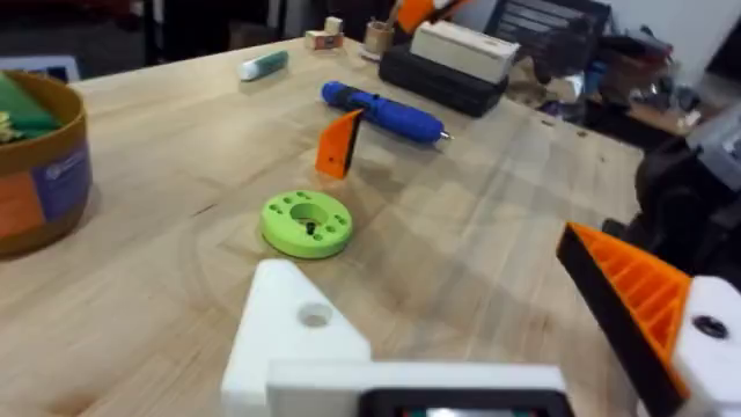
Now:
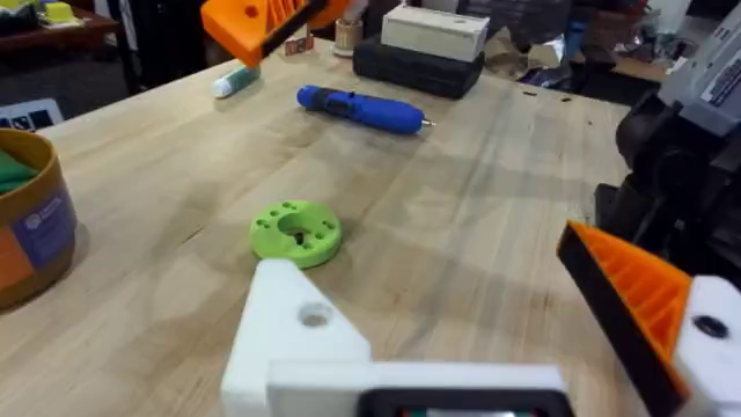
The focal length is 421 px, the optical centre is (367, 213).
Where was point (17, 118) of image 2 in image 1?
[34, 72]
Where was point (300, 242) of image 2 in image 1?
[310, 232]
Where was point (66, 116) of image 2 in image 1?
[84, 76]
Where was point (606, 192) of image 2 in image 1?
[613, 228]
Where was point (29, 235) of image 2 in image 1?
[47, 185]
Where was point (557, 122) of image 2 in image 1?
[571, 154]
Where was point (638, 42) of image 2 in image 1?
[654, 91]
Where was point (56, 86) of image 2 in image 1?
[75, 46]
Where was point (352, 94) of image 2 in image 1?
[376, 96]
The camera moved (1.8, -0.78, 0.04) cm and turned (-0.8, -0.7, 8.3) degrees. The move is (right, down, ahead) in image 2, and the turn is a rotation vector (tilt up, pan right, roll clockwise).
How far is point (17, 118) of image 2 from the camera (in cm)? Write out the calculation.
In image 1: (34, 72)
Lens distortion: small
With the camera's turn undone = (34, 72) rotated by (0.8, 0.7, -8.3) degrees = (24, 116)
Shift in x = 24 - 17 = 7 px, too small to triangulate
Depth ~ 126.3 cm
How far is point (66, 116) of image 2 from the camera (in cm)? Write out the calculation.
In image 1: (84, 76)
Lens distortion: small
With the camera's turn undone = (84, 76) rotated by (0.8, 0.7, -8.3) degrees = (73, 112)
Shift in x = 73 - 66 = 7 px, too small to triangulate
Depth ~ 244.7 cm
